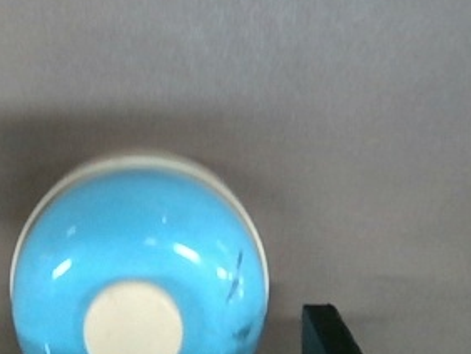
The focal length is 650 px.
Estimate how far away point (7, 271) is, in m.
0.169
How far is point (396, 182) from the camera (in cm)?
16.9
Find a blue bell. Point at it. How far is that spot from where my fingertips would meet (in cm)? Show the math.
Where the fingertips would meet: pixel (111, 319), depth ~ 16.4 cm
Blue bell: pixel (136, 293), depth ~ 13.3 cm
Forward = object depth - fingertip depth = 13.3 - 16.4 = -3.1 cm
Right of the fingertips ~ 0.7 cm
Down from the fingertips ~ -1.7 cm
Straight-line distance = sqrt(forward**2 + right**2 + down**2) = sqrt((-3.1)**2 + 0.7**2 + (-1.7)**2) = 3.6 cm
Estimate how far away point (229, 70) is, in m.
0.169
